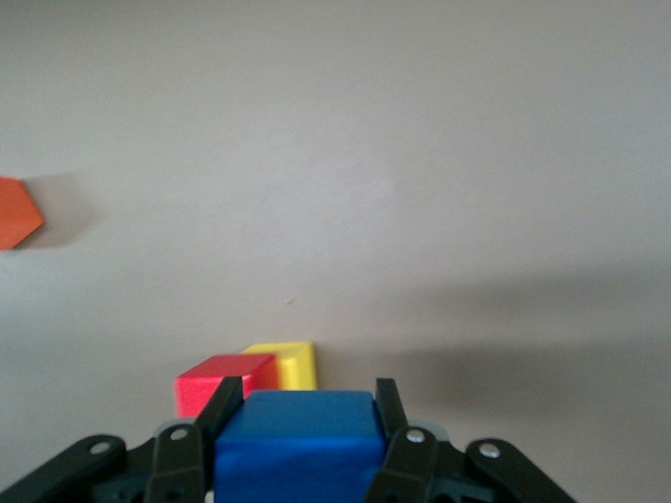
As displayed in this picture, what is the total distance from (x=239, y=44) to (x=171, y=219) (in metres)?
0.15

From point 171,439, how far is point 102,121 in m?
0.34

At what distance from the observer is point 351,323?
0.32 m

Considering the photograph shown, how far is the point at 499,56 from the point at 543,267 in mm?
157

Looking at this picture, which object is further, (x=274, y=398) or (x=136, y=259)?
(x=136, y=259)

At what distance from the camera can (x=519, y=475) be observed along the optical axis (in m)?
0.10

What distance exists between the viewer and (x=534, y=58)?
28.7 centimetres

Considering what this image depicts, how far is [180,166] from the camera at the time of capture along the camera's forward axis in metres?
0.34

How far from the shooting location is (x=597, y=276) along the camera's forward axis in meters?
0.29

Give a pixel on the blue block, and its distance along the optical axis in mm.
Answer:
[296,443], 119 mm

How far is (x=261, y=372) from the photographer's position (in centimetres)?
25.5

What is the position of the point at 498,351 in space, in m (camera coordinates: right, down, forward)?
(0.120, 0.074, 0.303)

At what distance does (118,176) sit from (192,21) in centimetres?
14.6

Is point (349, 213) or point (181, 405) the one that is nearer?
point (181, 405)

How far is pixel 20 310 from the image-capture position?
38.3 cm

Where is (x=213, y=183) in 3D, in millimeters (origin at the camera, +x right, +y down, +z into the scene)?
(-104, -58, 338)

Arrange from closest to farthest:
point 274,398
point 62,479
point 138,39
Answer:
point 62,479
point 274,398
point 138,39

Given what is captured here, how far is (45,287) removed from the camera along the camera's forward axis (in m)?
0.38
